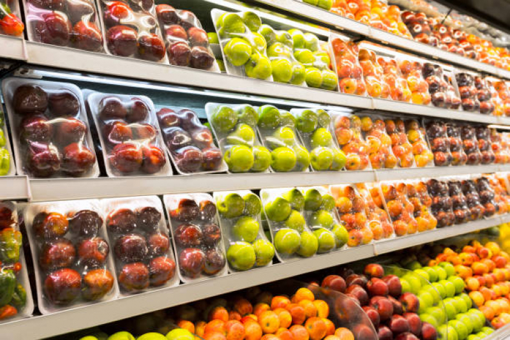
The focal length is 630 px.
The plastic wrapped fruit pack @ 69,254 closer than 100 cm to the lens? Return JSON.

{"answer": false}

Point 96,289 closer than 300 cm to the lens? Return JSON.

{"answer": true}

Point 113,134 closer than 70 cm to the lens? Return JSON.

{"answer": false}

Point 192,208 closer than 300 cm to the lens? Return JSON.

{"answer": true}

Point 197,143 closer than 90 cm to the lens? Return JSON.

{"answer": false}

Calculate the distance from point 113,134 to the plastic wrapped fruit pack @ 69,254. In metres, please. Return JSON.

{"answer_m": 0.282}

